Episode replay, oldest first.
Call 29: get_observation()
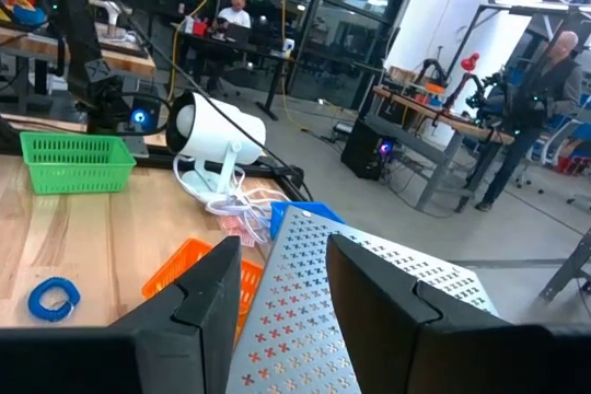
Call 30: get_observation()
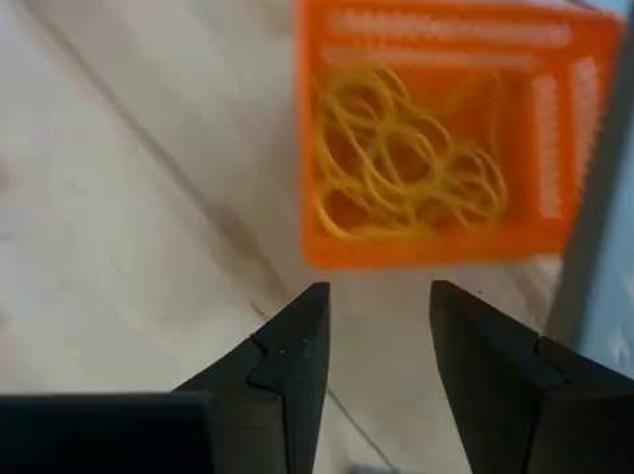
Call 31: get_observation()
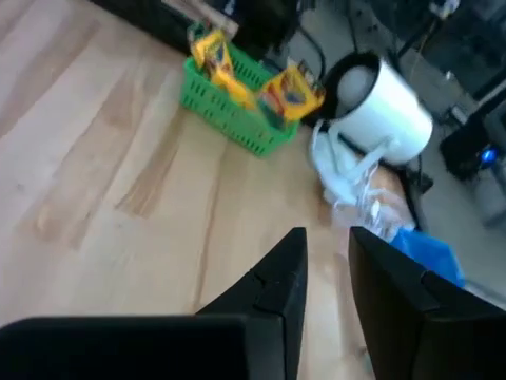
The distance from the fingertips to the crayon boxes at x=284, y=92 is 390 mm.
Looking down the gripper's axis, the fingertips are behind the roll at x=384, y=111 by 348 mm.
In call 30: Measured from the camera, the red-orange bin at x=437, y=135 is 236 mm away.
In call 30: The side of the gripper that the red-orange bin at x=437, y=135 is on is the right.
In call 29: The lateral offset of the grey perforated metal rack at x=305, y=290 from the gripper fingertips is 30 mm right.
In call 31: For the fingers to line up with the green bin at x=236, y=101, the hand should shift 90 mm left.
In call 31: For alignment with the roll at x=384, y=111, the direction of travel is right.
